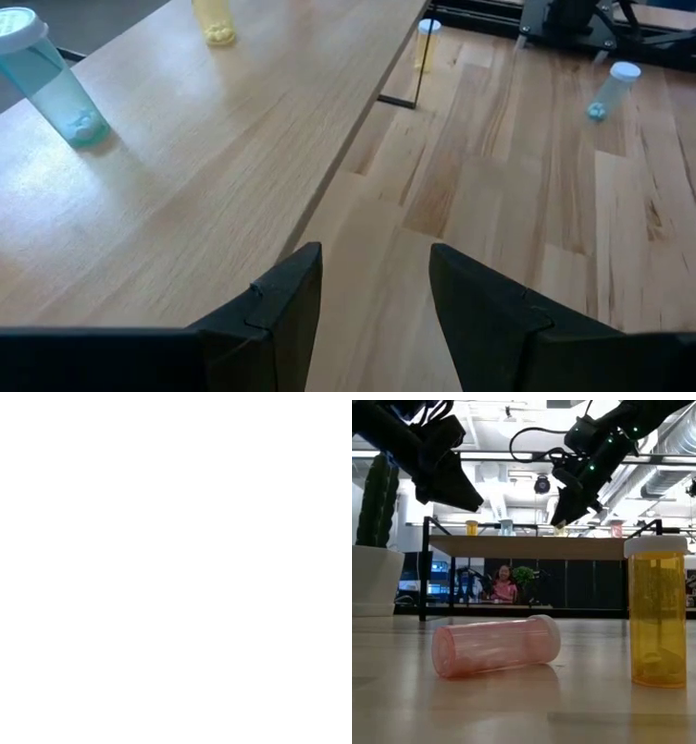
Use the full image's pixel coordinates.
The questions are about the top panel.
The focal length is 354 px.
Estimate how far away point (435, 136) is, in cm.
40.3
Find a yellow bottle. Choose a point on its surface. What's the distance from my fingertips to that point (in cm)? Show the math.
Where the fingertips would meet: at (382, 261), depth ≈ 11.0 cm
Yellow bottle: at (214, 21), depth ≈ 24.1 cm
Forward = object depth − fingertip depth = 24.1 − 11.0 = 13.1 cm
Right of the fingertips ≈ -10.4 cm
Down from the fingertips ≈ -14.2 cm
Total distance = √(forward² + right² + down²) = √(13.1² + (-10.4)² + (-14.2)²) = 21.9 cm
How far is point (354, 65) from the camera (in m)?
0.234
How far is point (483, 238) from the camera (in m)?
0.325
